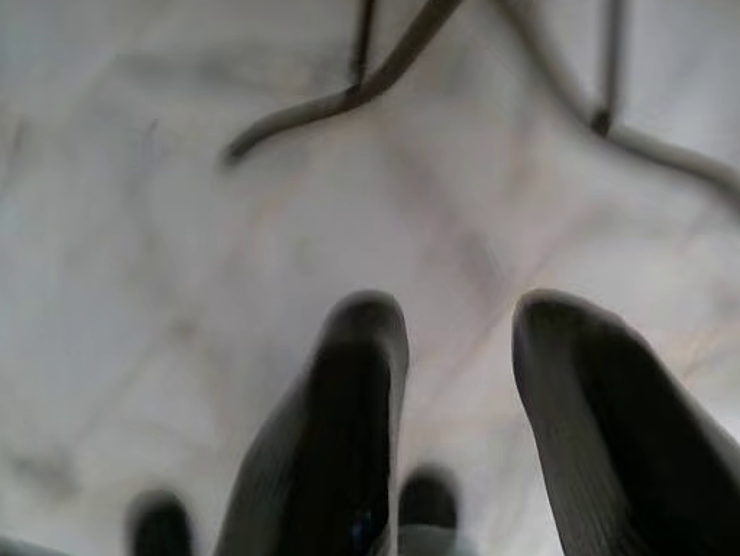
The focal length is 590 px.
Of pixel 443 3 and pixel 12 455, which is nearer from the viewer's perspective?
pixel 443 3

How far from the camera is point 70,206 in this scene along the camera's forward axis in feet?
2.748

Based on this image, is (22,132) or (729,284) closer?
(729,284)

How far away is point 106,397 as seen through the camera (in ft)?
2.358

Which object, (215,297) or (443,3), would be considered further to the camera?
(215,297)

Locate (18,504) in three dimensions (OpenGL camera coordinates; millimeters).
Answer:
(-418, -270, -700)

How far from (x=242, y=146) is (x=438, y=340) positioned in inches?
15.22

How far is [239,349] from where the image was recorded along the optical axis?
0.699 metres

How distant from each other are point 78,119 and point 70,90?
1.95 inches

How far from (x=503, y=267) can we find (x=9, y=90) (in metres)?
0.767

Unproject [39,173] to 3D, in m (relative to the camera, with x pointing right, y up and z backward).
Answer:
(-0.471, 0.149, -0.858)

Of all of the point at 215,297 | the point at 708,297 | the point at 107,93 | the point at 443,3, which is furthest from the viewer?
the point at 107,93

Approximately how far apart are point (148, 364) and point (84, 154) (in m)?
0.339

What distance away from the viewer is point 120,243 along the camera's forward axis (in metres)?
0.802

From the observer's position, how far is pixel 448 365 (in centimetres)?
65.8

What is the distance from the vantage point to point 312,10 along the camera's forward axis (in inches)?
33.95

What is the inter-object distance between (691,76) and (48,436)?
95.0cm

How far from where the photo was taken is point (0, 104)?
89.0cm

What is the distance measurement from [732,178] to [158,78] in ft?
2.561

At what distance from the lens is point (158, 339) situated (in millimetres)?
729

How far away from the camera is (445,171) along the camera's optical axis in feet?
2.413

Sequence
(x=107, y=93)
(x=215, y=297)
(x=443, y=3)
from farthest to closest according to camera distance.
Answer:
(x=107, y=93) > (x=215, y=297) > (x=443, y=3)

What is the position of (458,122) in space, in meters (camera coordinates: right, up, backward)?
(0.114, 0.200, -0.759)
